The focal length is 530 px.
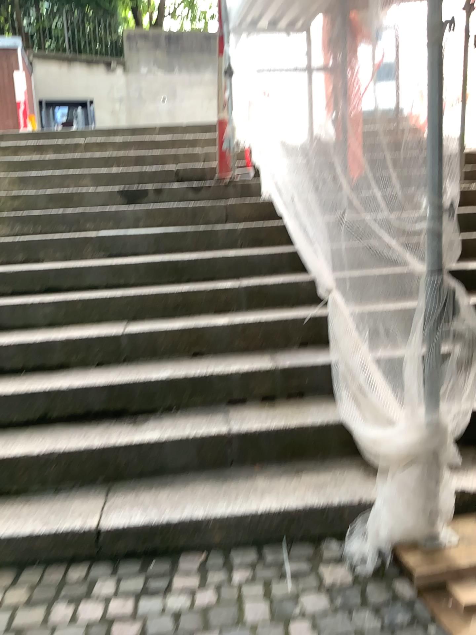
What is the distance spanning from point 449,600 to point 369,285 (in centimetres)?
127

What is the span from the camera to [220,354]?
2770mm

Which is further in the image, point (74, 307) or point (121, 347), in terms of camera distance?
point (74, 307)

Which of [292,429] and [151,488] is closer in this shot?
[151,488]

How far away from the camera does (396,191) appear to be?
2.02 m

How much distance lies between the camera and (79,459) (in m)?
2.29

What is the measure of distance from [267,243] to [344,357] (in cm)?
134

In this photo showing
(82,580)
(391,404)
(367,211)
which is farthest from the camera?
(367,211)

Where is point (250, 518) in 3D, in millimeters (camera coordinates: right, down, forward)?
(51, 783, 1993)

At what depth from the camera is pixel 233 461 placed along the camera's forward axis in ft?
7.69

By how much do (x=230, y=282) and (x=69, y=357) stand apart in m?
1.06

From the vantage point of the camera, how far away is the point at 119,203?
4.13 metres

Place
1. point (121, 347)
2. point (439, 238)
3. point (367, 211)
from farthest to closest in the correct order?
point (121, 347)
point (367, 211)
point (439, 238)

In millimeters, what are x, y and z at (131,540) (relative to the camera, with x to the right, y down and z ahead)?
(-393, 858, 1971)

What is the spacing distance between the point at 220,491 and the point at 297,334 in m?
1.04

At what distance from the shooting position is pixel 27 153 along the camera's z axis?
4918 mm

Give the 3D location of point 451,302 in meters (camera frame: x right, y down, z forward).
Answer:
(0.70, -0.03, 1.72)

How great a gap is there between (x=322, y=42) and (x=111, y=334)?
195cm

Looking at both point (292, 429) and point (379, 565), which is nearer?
point (379, 565)

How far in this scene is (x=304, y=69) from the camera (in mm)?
3061

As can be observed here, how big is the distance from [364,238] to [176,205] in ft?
6.71

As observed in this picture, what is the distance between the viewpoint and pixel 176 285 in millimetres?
3303

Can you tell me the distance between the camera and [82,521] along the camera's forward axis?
196 cm
